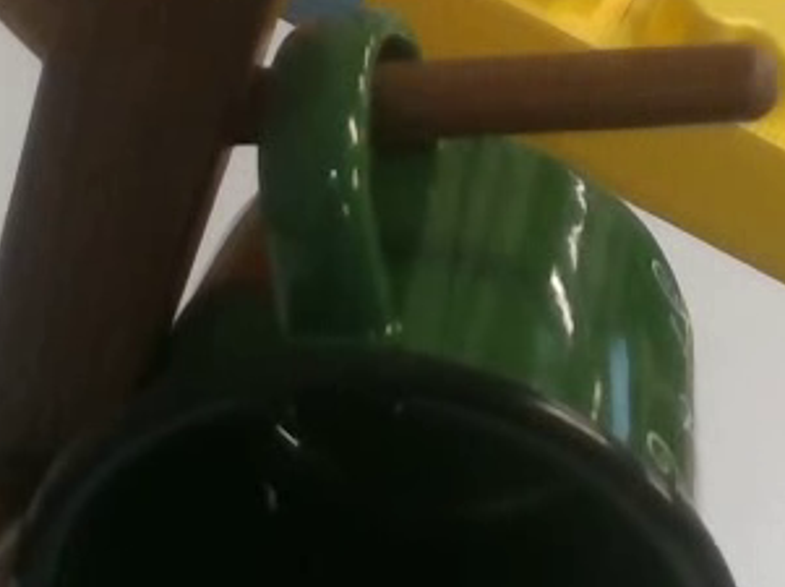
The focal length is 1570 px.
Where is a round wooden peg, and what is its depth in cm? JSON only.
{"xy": [593, 84], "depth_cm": 15.6}
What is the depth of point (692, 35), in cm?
90.3
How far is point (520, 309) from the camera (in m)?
0.172
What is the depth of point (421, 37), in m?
0.909
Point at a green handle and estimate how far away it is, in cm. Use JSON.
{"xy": [327, 181], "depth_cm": 15.5}
